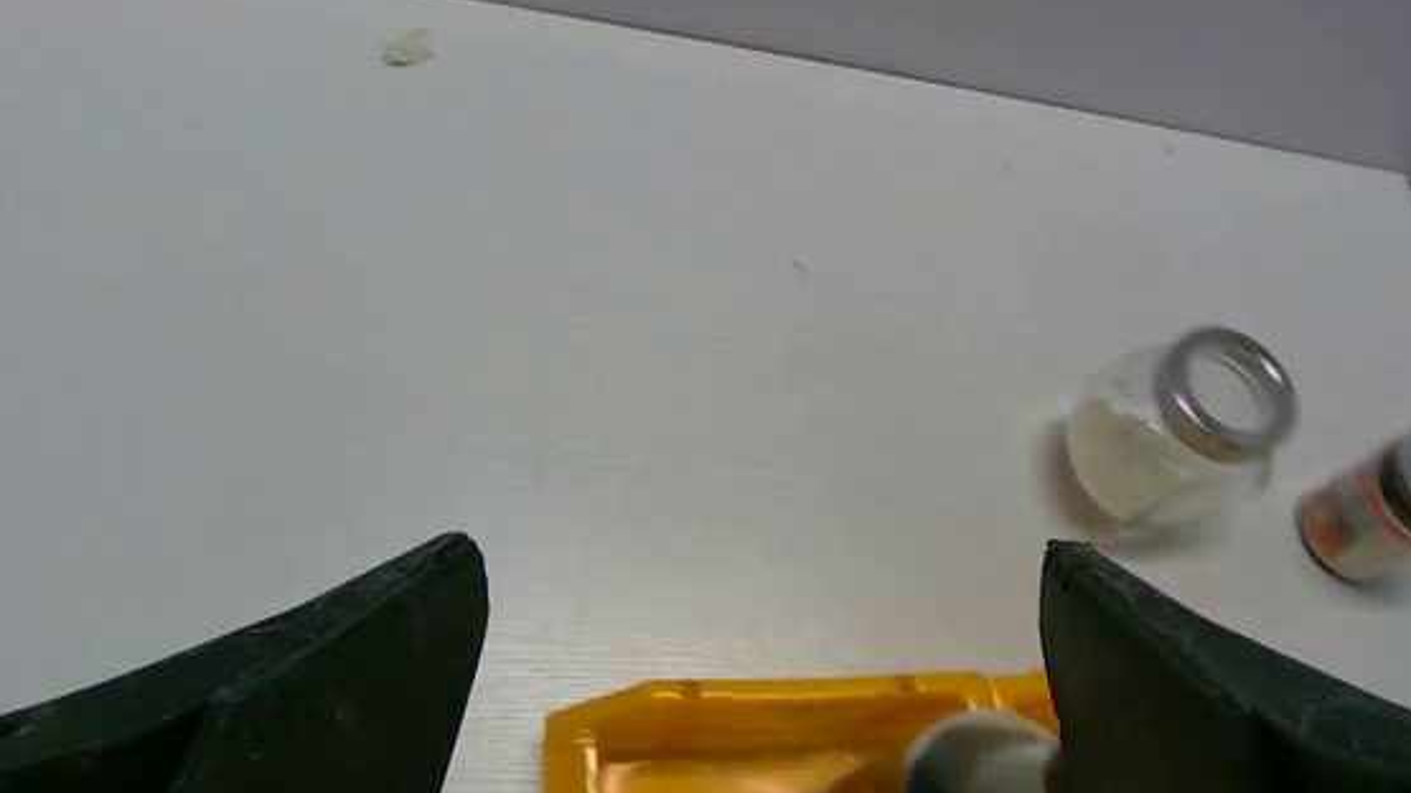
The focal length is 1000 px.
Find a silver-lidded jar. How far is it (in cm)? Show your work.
Location: (1178, 423)
Edge pixels: (1073, 470), (1292, 388)
Size in the image = √((1292 − 1073)² + (470 − 388)²) = 234 px
Real size ≈ 11.3 cm
Distance from the camera = focal length × real size / size in the image = 1000 × 11.3 / 234 = 48.3 cm
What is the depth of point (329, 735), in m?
0.100
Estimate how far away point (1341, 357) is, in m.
0.653
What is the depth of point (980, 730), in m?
0.313
